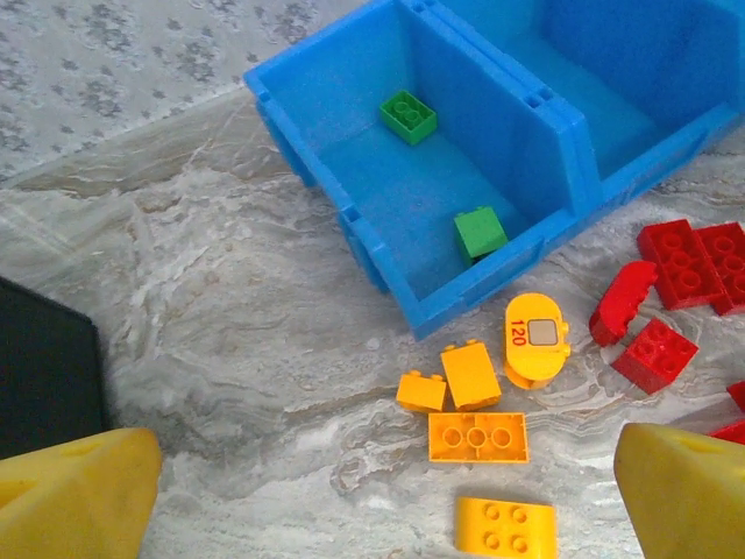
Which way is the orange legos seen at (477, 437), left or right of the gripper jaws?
right

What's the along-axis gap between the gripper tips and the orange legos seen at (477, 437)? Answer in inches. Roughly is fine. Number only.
7

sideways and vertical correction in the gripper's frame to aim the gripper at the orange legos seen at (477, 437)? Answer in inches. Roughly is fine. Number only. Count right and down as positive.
3, 6

